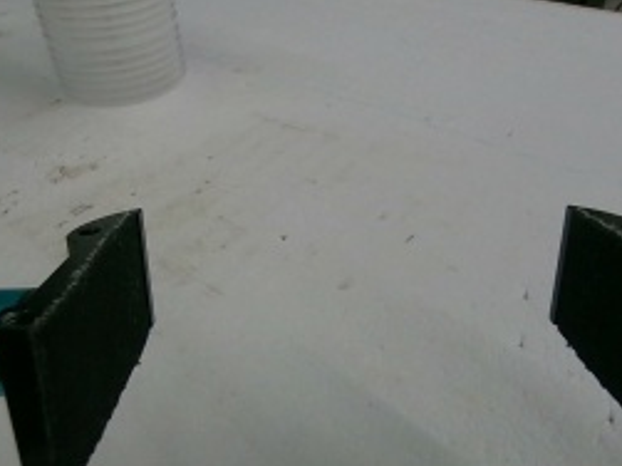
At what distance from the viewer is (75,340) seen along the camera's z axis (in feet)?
0.234

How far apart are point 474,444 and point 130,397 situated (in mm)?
89

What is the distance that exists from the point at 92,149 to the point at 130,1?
0.075m

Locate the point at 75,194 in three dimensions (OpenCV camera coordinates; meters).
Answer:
(-0.096, -0.016, 0.216)

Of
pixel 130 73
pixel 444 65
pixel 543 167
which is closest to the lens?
pixel 543 167

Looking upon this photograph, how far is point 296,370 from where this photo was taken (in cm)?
15.0

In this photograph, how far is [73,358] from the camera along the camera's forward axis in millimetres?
70

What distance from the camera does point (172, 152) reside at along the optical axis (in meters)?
0.240

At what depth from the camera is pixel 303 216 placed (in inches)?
7.91

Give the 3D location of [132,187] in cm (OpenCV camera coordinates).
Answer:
(-7.4, -1.9, 21.9)

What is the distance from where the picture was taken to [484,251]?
0.184m

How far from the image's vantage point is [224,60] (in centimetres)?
31.7

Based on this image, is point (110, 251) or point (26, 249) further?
point (26, 249)

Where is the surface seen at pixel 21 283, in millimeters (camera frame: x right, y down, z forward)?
(-98, 17, 179)

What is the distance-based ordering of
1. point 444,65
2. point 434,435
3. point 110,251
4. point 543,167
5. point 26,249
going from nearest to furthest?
point 110,251 → point 434,435 → point 26,249 → point 543,167 → point 444,65

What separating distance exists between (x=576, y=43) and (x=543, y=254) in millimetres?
200

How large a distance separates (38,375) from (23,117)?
0.249 meters

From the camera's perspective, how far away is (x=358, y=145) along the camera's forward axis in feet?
0.784

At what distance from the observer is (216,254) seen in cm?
18.7

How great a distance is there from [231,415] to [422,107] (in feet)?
0.594

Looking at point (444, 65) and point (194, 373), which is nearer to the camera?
point (194, 373)

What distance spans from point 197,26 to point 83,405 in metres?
0.342

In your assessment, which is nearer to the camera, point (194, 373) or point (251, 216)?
point (194, 373)
